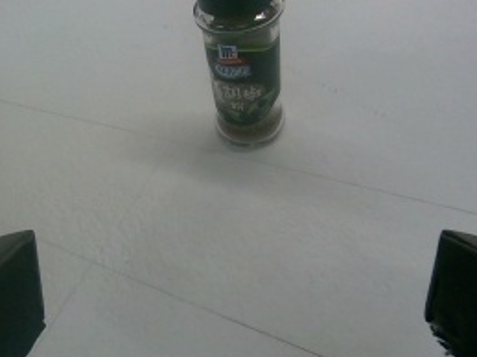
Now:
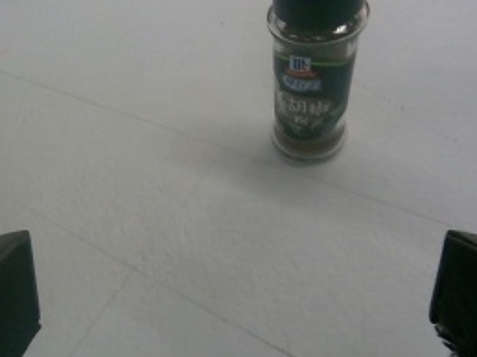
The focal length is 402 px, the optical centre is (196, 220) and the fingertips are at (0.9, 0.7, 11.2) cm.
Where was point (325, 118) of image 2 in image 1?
[259, 102]
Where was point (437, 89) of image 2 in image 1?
[365, 69]
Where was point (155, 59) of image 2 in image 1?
[103, 66]
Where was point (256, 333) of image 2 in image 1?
[212, 309]
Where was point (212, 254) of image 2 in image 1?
[167, 240]
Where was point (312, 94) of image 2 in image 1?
[243, 79]
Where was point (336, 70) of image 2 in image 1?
[262, 55]
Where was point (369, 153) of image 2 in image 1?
[306, 133]
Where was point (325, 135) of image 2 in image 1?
[263, 119]
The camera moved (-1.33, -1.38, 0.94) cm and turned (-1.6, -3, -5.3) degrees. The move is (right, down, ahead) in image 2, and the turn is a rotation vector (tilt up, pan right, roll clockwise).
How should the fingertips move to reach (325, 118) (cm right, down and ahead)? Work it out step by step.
Match in image 1: (259, 102)
Lens distortion: small
Without the rotation = (259, 102) rotated by (1.6, 3, 5.3) degrees = (293, 96)
Shift in x = 293 - 325 = -32 px
Pixels from centre = 293 - 196 = 97 px
Depth = (focal length * move right - pixels from centre * move ahead) / shift = (402 * (-1.33) - 97 * 0.94) / (-32) = (-534.66 - 91.18) / (-32) = -625.84 / (-32) = 19.6 cm
Right of the camera = (x - centre x) * depth / focal length = (325 - 196) * 19.6 / 402 = 6.3 cm
Down from the camera = (y - centre y) * depth / focal length = (118 - 220) * 19.6 / 402 = -5.0 cm
Offset = (right, down, depth) - fingertips = (6.3, -5.0, 19.6) - (0.9, 0.7, 11.2) = (5.4, -5.7, 8.4) cm
If I closed now, would that point be between the fingertips? no
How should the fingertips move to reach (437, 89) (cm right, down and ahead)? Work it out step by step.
Match in image 1: (365, 69)
Lens distortion: small
Without the rotation = (365, 69) rotated by (1.6, 3, 5.3) degrees = (407, 70)
Shift in x = 407 - 437 = -30 px
Pixels from centre = 407 - 196 = 211 px
Depth = (focal length * move right - pixels from centre * move ahead) / shift = (402 * (-1.33) - 211 * 0.94) / (-30) = (-534.66 - 198.34) / (-30) = -733 / (-30) = 24.4 cm
Right of the camera ~ 14.8 cm
Down from the camera ~ -8.1 cm
Offset = (right, down, depth) - fingertips = (14.8, -8.1, 24.4) - (0.9, 0.7, 11.2) = (13.9, -8.8, 13.2) cm
If I closed now, would that point be between the fingertips? no
